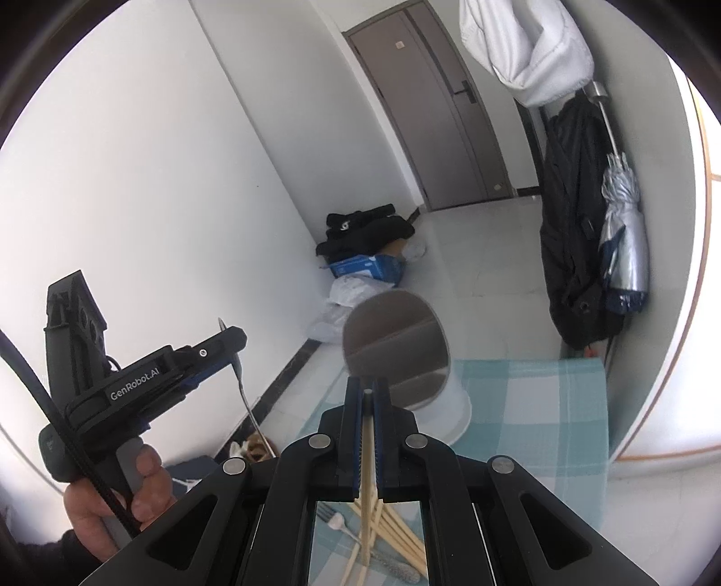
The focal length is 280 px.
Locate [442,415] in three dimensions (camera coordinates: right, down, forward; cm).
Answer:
(7.9, 10.9, 27.4)

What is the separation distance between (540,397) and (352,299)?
3.626ft

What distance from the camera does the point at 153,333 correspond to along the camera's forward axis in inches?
30.88

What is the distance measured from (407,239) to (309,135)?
889 mm

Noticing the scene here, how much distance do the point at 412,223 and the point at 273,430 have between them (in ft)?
6.724

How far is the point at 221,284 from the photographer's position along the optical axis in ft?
3.356

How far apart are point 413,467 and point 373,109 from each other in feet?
8.755

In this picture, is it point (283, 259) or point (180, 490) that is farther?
point (283, 259)

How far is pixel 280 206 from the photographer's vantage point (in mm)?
1252

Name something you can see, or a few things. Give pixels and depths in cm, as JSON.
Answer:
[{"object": "fork", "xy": [336, 523], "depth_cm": 26.7}, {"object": "white cup", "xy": [446, 406], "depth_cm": 27.3}, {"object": "blue-checked cloth", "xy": [532, 406], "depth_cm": 29.2}]

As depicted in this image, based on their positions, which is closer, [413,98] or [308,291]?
[308,291]

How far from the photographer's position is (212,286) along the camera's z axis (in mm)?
989

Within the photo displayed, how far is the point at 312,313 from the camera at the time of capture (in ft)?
4.630

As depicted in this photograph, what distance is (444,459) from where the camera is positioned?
6.9 centimetres

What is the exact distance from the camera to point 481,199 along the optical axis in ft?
7.249

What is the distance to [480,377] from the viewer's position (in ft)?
1.221

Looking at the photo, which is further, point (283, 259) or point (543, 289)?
point (283, 259)

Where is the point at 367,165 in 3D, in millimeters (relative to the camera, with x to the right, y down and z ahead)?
(-2, -1116, 1901)
